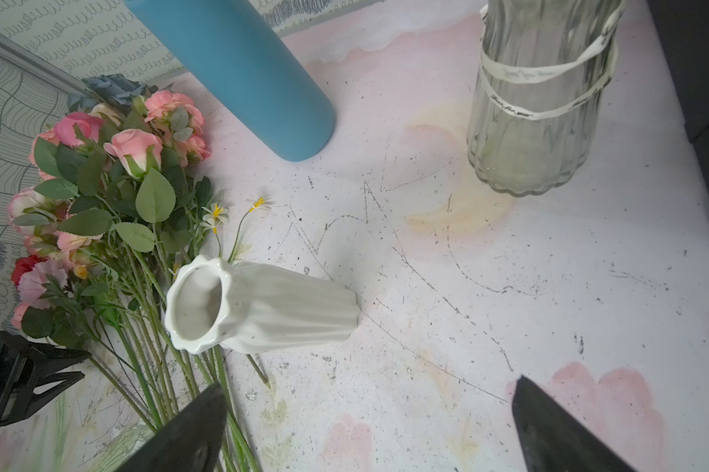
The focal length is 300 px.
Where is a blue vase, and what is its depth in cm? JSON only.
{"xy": [192, 6], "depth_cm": 22.6}
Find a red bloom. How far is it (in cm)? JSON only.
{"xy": [24, 265], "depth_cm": 50.1}
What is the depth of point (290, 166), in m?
0.41
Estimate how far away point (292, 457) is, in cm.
30.6
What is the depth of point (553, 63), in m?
0.15
